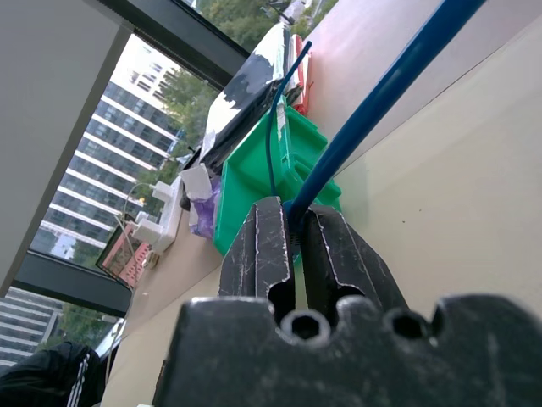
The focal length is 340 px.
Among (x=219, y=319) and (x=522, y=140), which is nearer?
(x=219, y=319)

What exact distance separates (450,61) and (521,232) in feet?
0.55

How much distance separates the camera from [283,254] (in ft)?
0.23

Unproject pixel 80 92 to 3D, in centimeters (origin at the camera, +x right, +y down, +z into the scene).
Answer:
(-42.2, -25.4, 76.8)

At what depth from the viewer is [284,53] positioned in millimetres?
509

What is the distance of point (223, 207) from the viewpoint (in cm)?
37.2

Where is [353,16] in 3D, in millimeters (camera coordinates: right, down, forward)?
(126, -260, 462)

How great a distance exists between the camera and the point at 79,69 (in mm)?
743

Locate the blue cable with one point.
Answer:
(381, 103)

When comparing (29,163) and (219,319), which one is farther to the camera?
(29,163)

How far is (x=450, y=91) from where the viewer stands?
26.3 cm

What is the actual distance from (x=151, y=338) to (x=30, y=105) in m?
0.61

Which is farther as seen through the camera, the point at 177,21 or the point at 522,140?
the point at 177,21

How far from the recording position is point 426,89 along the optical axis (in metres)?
0.29

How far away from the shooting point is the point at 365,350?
5.3 cm

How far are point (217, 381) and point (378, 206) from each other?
253mm

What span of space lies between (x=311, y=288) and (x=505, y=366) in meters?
0.04

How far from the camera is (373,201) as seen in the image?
28.7 centimetres
